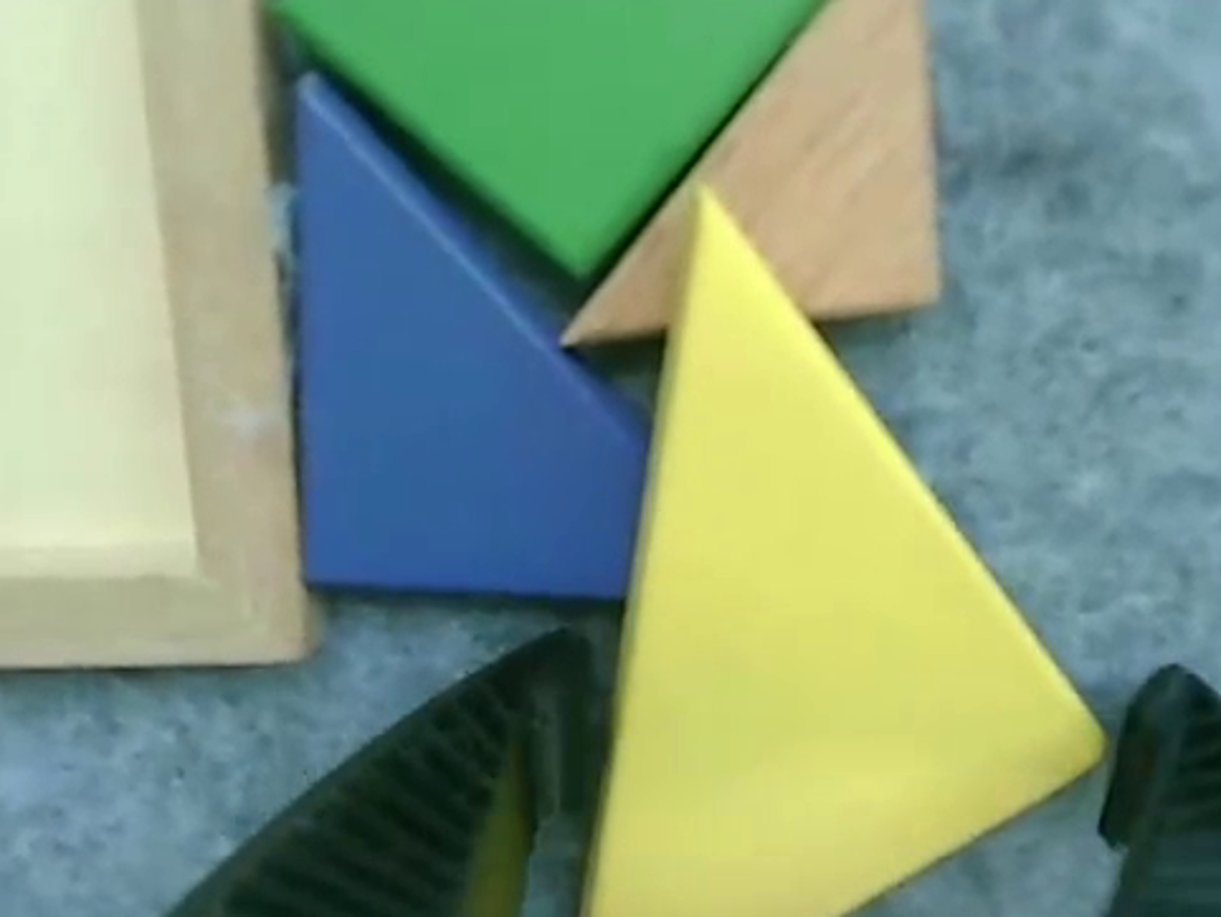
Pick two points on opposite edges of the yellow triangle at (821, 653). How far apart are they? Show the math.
Physical span ≈ 4.3 cm
Endpoints: (626, 624), (1075, 692)
Apparent span = √((1075 − 626)² + (692 − 624)²) = 454 px
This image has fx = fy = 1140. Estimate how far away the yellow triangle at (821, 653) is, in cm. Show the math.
Depth = focal length × physical span ÷ apparent span = 1140 × 4.3 ÷ 454 = 10.8 cm
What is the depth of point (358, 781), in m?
0.097
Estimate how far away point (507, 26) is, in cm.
10.0
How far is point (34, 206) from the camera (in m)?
0.110
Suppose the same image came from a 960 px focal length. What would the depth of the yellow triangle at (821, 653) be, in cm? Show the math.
Depth = focal length × physical span ÷ apparent span = 960 × 4.3 ÷ 454 = 9.1 cm
